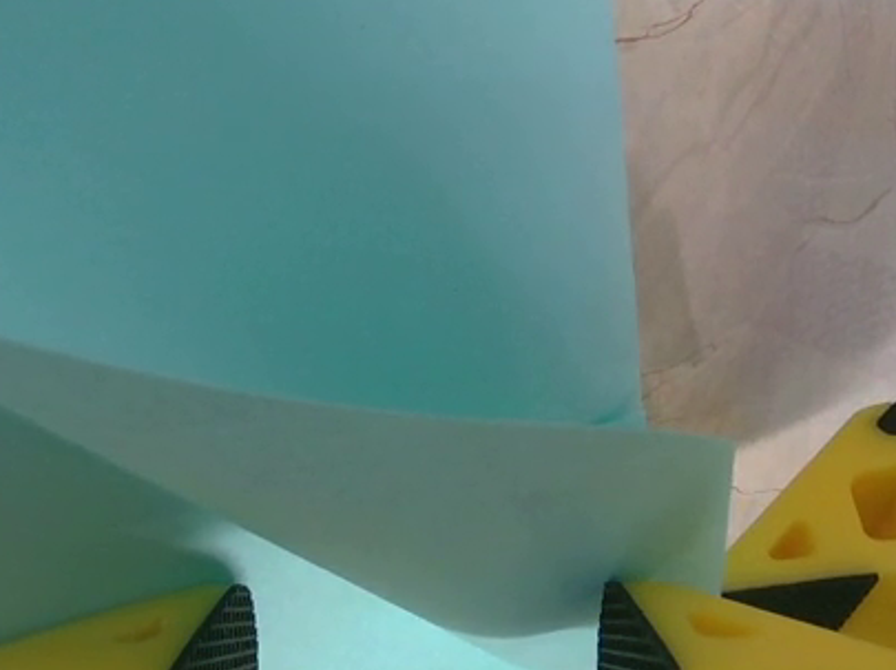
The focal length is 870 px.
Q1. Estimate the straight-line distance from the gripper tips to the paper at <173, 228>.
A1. 50 millimetres.

